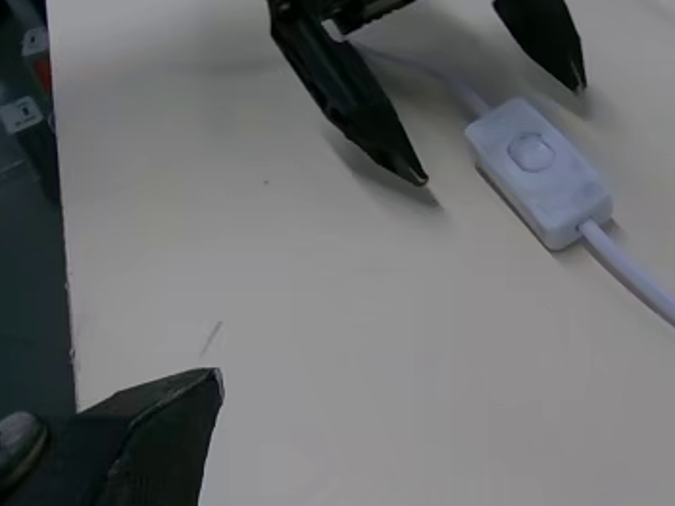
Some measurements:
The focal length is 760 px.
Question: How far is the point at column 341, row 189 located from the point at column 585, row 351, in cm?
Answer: 10.6 centimeters

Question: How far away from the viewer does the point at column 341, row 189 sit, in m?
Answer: 0.273 meters

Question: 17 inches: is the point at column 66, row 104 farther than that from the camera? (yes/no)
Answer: no

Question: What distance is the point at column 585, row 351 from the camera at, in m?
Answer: 0.208 meters

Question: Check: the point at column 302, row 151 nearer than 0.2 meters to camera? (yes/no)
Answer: no

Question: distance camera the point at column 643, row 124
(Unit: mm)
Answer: 269 millimeters

